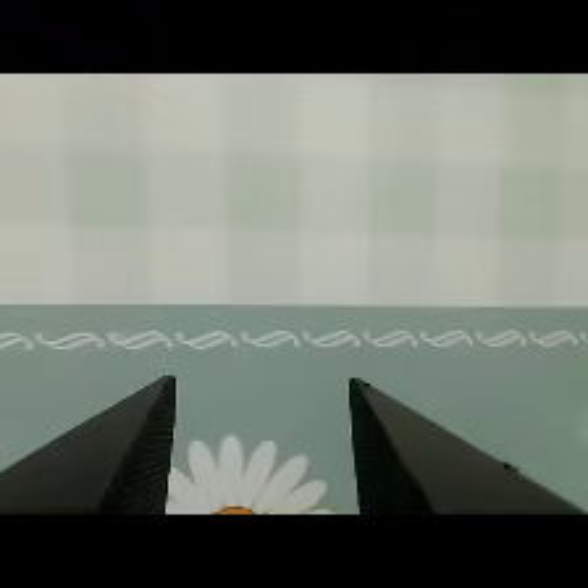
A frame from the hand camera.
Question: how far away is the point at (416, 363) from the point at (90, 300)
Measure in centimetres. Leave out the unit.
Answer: 18.5

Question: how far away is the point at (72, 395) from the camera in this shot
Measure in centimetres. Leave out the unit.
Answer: 32.9

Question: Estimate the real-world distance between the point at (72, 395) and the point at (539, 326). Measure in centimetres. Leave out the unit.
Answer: 27.2

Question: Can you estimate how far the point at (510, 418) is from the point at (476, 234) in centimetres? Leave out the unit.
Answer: 11.6

